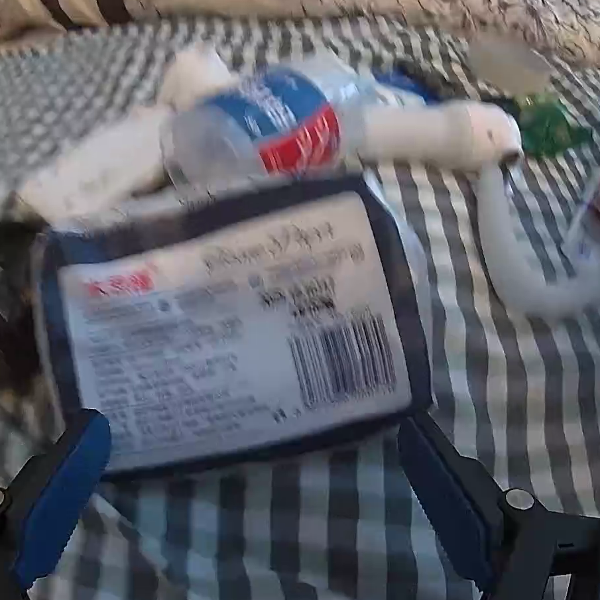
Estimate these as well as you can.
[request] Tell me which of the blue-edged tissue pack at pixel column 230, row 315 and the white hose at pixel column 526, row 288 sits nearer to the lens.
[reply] Depth-wise, of the blue-edged tissue pack at pixel column 230, row 315 and the white hose at pixel column 526, row 288, the nearer is the blue-edged tissue pack.
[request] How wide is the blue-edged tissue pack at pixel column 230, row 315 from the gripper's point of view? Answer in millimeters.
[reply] From the image, the width of the blue-edged tissue pack at pixel column 230, row 315 is estimated at 81 mm.
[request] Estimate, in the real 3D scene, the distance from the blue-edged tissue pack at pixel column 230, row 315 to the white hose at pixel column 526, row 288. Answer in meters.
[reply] The segment joining the blue-edged tissue pack at pixel column 230, row 315 and the white hose at pixel column 526, row 288 has a length of 0.135 m.
